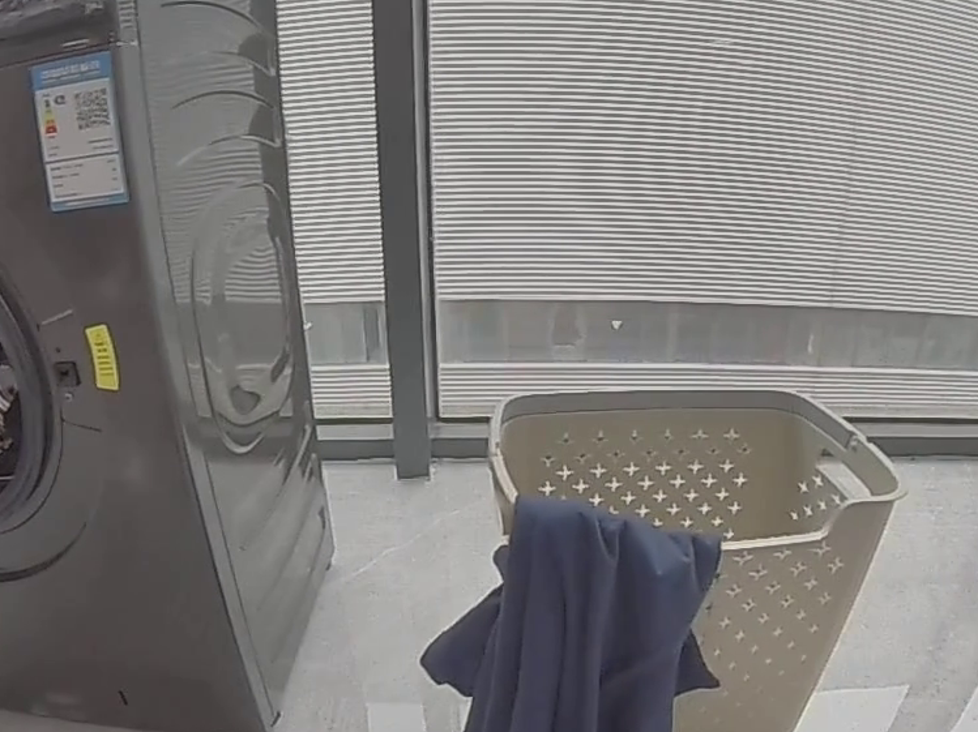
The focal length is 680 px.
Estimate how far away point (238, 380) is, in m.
0.650
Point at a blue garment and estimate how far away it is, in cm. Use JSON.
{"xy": [577, 668], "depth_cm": 54.7}
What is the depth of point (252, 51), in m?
0.631
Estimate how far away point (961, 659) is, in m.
0.829
